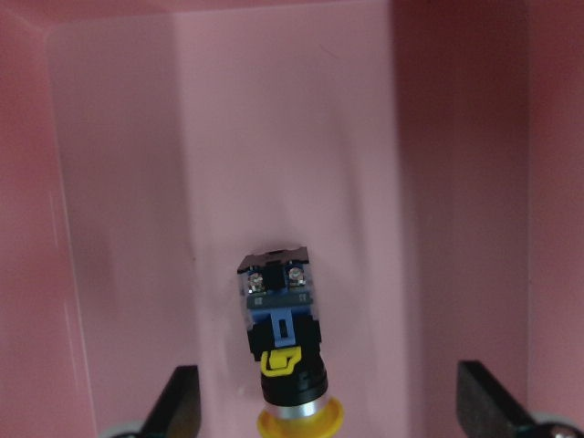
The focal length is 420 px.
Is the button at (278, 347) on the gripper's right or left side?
Left, as far as I can tell.
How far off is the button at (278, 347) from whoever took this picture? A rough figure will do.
17 centimetres, roughly.
